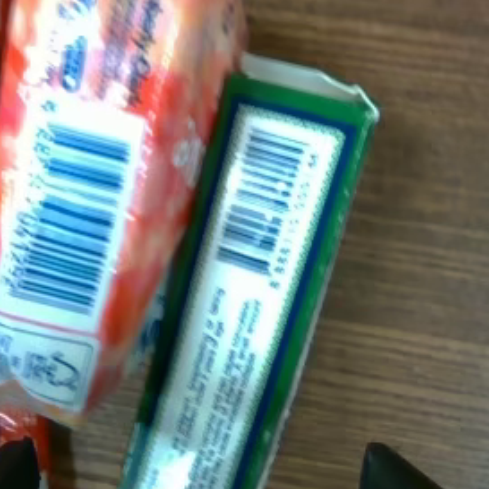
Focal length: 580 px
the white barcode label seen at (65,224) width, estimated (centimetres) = 1.6
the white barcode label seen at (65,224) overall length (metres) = 0.031
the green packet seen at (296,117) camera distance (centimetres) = 9.4
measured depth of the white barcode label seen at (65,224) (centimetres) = 8.0
